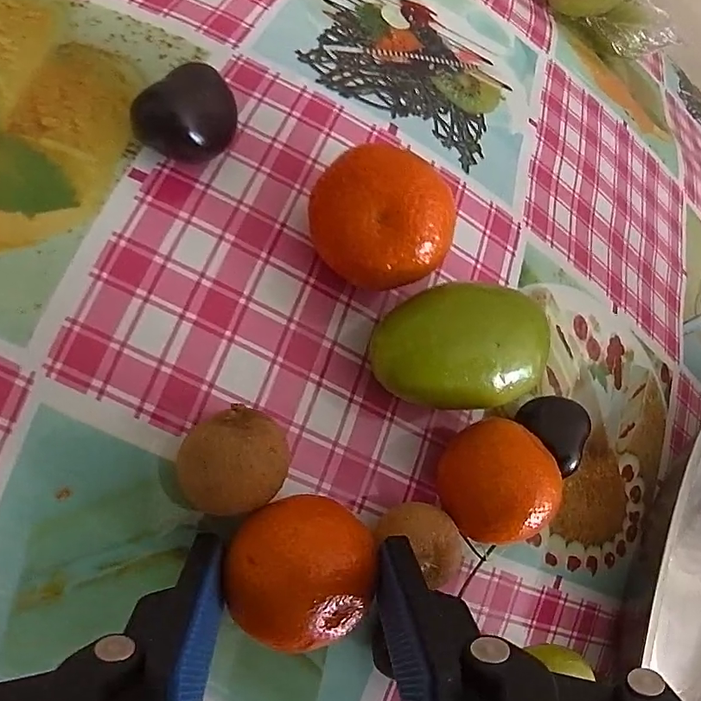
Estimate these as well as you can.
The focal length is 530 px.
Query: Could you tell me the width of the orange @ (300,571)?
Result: Around 3.4cm.
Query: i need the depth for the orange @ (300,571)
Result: Around 10.8cm.
